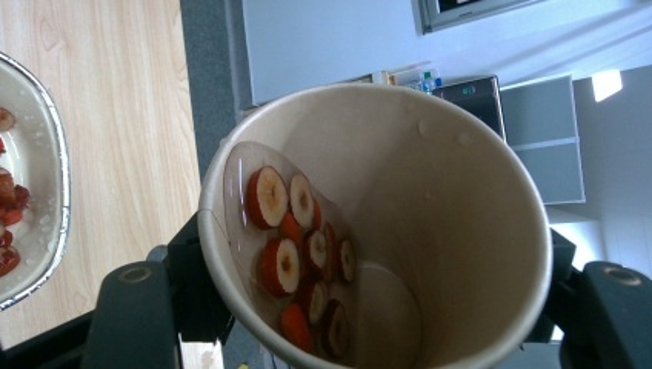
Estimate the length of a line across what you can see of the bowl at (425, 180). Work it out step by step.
True span: about 7.3 cm
Opposite edges: (199, 225), (546, 225)
Apparent span = 546 - 199 = 347 px
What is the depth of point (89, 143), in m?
0.35
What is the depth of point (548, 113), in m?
1.82
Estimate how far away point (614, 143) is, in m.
2.17
